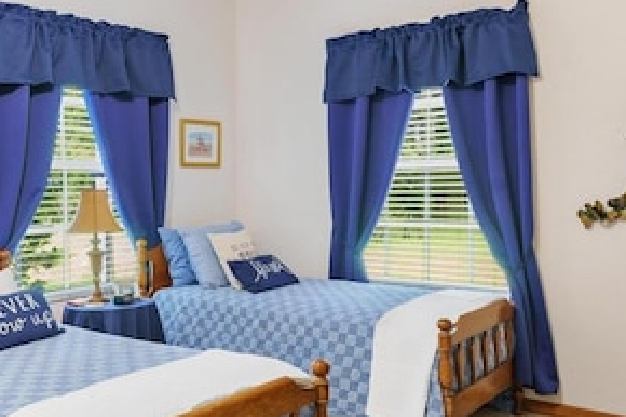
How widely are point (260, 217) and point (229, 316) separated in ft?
4.36

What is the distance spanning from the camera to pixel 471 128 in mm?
4112

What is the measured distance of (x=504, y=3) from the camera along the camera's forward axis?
13.2ft

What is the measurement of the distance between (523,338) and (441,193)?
3.22ft

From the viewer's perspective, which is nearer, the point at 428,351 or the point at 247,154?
the point at 428,351

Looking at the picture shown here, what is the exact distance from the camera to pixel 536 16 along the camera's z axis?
12.9 feet

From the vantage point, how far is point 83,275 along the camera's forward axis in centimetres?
407

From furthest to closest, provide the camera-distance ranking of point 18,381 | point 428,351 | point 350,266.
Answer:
1. point 350,266
2. point 428,351
3. point 18,381

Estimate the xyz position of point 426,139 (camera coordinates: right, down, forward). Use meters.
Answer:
(0.69, -0.43, 4.42)

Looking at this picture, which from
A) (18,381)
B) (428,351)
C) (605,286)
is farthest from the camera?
(605,286)

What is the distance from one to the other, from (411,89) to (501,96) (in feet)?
1.81

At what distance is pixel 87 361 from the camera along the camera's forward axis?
2448mm

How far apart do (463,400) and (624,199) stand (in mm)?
1337

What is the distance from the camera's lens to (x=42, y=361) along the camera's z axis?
8.01ft

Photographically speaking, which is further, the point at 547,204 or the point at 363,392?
the point at 547,204

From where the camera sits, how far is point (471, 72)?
158 inches

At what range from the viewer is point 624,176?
371cm

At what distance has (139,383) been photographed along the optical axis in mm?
2117

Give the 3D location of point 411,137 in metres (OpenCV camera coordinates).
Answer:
(0.60, -0.45, 4.48)

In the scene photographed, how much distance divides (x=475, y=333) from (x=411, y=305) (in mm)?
329

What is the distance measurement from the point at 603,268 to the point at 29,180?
10.0ft

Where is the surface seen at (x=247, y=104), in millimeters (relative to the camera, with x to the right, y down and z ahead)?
(-493, -755, 5076)

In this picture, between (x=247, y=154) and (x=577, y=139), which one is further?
(x=247, y=154)
